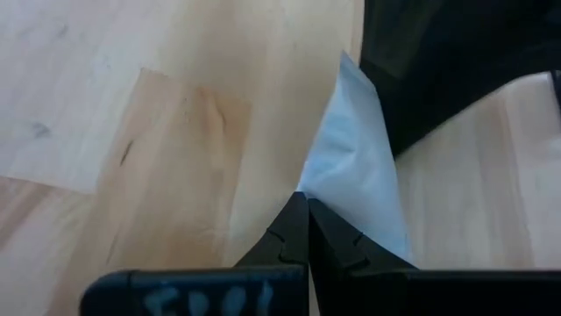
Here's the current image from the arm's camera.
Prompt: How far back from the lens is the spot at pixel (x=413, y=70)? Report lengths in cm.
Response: 10.4 cm

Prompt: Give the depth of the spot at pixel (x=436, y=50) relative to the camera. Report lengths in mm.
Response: 97 mm

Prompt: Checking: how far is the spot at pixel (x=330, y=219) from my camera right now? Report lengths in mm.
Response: 85 mm

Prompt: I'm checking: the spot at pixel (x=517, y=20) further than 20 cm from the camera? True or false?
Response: false

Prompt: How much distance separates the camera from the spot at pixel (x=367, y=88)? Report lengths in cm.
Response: 11.2 cm

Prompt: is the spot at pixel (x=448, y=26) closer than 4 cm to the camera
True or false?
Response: false

